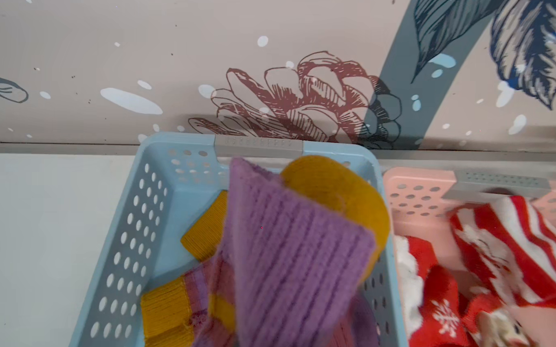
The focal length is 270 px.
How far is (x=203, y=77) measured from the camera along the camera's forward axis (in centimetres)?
28.9

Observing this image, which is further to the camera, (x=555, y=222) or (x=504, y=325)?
(x=555, y=222)

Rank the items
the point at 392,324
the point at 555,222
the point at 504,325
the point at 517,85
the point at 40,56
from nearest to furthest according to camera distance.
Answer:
the point at 392,324, the point at 504,325, the point at 40,56, the point at 555,222, the point at 517,85

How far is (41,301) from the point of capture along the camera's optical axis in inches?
9.84

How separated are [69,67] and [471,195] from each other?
0.408m

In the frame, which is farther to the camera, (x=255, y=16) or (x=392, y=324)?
(x=255, y=16)

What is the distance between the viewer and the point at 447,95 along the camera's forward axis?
0.328 m

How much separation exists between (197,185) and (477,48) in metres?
0.317

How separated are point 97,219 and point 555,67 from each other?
0.518 meters

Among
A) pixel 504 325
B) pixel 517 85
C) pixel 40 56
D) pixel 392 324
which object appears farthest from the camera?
pixel 517 85

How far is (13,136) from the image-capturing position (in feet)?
1.117

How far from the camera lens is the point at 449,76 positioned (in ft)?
1.011

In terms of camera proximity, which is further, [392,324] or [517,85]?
[517,85]

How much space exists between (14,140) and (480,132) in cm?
61.8

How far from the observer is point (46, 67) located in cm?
26.7

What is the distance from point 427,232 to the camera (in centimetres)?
30.5

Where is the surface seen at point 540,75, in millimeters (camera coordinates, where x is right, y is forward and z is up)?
(288, 315, 102)

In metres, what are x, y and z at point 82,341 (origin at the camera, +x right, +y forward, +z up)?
(-0.126, 0.173, -0.101)

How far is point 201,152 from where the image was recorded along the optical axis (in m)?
0.252

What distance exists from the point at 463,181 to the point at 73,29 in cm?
37.0

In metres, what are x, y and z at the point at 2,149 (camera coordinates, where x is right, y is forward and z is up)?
(-0.355, 0.333, 0.029)

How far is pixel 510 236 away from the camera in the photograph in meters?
0.223

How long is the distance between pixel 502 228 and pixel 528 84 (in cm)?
19.7
